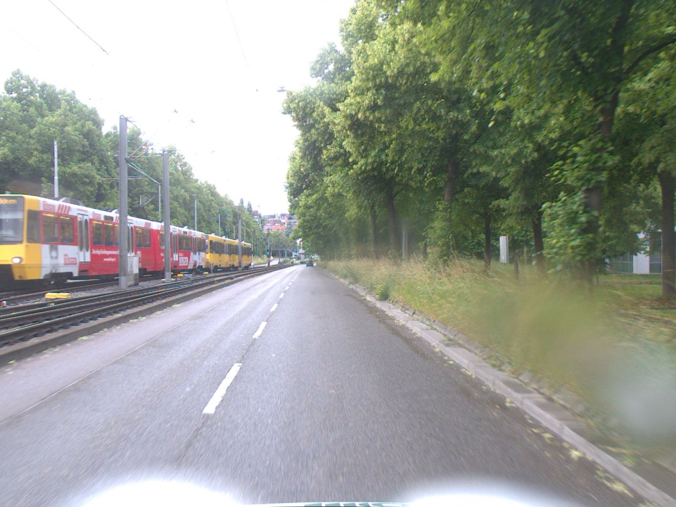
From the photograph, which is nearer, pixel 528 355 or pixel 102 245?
pixel 528 355

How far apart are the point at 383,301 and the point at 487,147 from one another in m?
5.42

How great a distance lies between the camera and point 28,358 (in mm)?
9781

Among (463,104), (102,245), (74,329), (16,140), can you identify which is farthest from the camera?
(16,140)

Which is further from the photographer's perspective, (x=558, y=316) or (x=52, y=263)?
(x=52, y=263)

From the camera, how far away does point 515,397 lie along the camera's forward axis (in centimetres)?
729

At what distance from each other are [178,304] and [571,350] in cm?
1520

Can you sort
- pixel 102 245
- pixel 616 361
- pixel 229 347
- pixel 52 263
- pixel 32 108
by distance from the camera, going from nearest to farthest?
pixel 616 361
pixel 229 347
pixel 52 263
pixel 102 245
pixel 32 108

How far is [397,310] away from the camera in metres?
17.5

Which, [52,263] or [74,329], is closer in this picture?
[74,329]

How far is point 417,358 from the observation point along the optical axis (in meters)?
10.2

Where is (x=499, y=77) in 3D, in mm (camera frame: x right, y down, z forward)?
(2453, -2555, 10418)

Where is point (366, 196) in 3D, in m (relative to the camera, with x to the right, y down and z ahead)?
(1.25, -2.41, 30.25)

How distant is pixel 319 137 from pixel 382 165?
296cm

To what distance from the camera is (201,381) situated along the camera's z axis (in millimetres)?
8131

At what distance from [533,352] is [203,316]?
10101 mm

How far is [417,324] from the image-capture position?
46.3 feet

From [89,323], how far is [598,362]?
988cm

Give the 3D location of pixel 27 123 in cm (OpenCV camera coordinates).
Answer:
(-3109, -1237, 6748)

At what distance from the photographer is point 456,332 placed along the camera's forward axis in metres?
11.9

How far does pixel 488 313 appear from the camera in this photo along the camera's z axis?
976cm

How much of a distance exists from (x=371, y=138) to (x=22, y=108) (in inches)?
2071

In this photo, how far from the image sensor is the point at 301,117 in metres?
27.0
